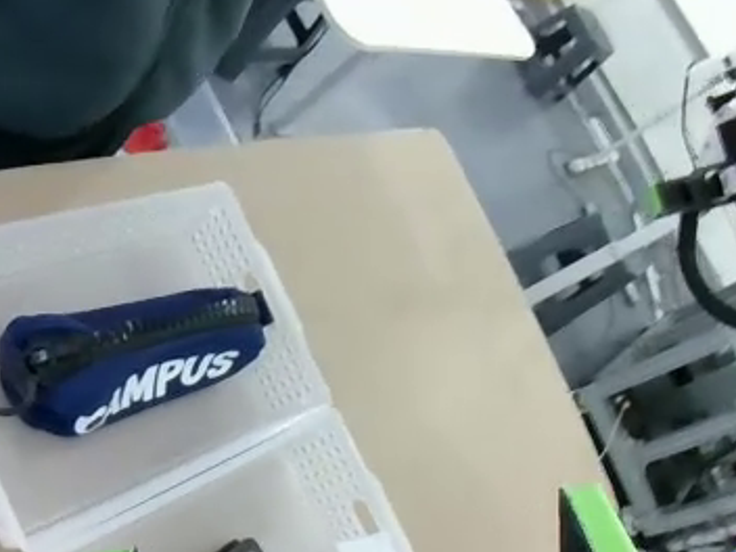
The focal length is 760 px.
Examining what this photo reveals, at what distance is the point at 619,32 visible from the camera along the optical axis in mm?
3689

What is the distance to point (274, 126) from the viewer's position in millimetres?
1442

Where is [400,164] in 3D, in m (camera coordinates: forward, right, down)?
(0.962, 0.042, -0.143)

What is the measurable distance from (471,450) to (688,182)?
39.8cm

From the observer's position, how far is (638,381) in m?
2.36

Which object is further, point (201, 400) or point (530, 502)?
point (530, 502)

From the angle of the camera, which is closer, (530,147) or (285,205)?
(285,205)

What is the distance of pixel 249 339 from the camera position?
586 mm

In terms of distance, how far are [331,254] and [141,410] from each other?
1.004 ft

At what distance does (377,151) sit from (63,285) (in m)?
0.47

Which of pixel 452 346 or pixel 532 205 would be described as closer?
pixel 452 346

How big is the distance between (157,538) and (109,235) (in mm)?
243

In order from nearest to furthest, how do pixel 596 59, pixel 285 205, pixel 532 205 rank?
pixel 285 205 < pixel 532 205 < pixel 596 59

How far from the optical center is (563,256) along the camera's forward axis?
267.6cm

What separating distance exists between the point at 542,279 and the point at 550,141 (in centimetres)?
97.9

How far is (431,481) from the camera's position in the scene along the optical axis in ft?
2.51

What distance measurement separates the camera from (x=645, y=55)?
3635mm

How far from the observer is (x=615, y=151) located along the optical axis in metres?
3.45

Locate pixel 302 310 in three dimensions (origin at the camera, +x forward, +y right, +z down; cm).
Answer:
(74.4, -6.4, 3.4)

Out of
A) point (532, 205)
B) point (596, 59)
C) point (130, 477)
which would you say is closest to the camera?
point (130, 477)

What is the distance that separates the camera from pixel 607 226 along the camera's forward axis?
2.42m

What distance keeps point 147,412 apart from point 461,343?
1.388 feet

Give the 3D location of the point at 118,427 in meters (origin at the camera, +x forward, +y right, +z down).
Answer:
(0.557, -0.193, 0.116)
